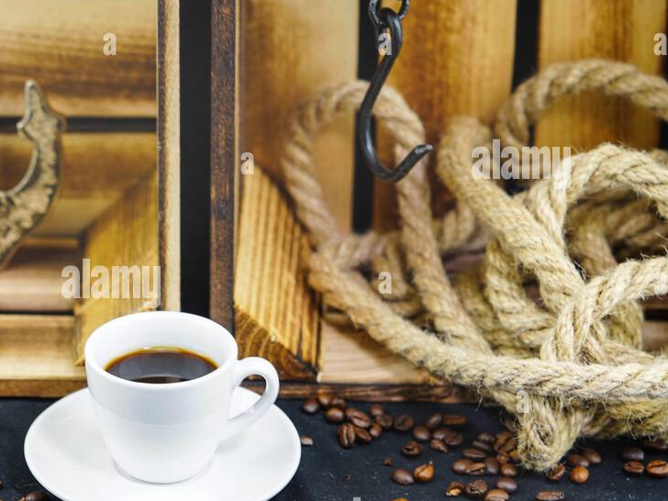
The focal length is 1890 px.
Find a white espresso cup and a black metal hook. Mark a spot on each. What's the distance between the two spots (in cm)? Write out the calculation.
White espresso cup: at (171, 407), depth: about 82.3 cm
Black metal hook: at (374, 93), depth: about 85.8 cm
Offset in the image plane: about 16.9 cm
Depth offset = 85.8 - 82.3 = 3.5 cm
Straight-line distance = sqrt(offset in the image plane^2 + depth offset^2) = sqrt(16.9^2 + 3.5^2) = 17.3 cm
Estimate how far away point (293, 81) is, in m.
1.01
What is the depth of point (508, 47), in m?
1.00
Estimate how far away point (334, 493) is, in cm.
87.0
